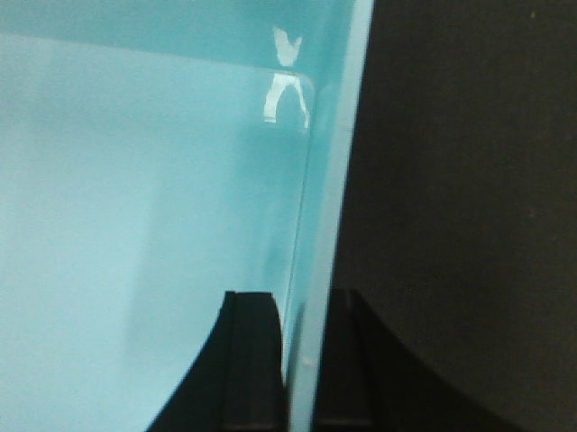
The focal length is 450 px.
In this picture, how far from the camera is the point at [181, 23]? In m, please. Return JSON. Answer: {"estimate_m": 0.182}
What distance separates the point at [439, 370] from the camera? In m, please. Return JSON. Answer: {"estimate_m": 0.246}
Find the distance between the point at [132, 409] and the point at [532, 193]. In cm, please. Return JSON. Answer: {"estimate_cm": 23.8}
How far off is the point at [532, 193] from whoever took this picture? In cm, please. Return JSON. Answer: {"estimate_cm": 26.1}
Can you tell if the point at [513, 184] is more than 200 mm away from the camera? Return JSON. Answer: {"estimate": true}
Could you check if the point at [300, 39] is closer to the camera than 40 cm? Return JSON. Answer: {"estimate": true}
